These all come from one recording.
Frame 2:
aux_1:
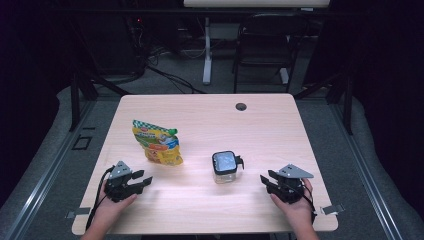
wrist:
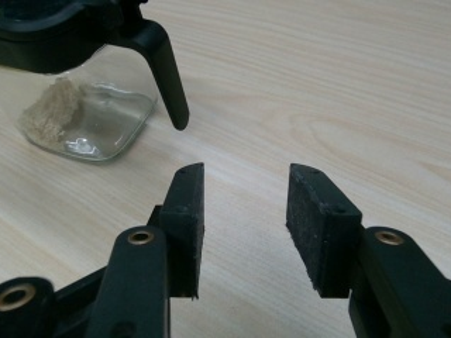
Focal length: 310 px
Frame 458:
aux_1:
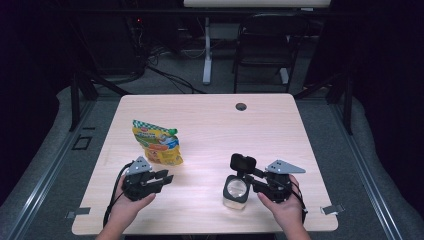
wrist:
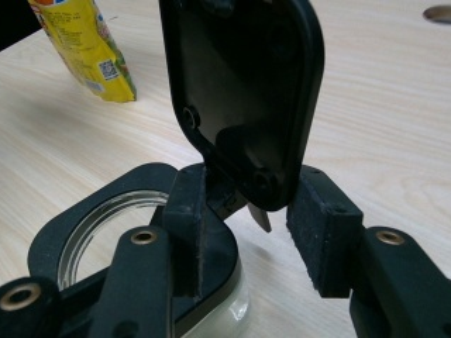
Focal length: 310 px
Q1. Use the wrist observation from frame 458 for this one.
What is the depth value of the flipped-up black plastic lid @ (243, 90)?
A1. Estimated at 7.8 cm.

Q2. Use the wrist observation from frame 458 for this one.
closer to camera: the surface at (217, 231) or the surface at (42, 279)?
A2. The surface at (42, 279) is nearer.

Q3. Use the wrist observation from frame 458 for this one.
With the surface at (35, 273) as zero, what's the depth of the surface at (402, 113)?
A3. by 14.1 cm

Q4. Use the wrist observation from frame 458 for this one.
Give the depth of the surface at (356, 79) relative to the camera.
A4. Around 29.7 cm.

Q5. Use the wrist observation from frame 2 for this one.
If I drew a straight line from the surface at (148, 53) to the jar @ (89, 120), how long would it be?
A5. About 9.2 cm, straight-line.

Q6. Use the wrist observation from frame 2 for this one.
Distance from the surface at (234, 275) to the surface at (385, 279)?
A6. Estimated: 9.4 cm.

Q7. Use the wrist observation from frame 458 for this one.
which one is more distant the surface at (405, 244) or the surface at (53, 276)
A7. My answer is the surface at (53, 276).

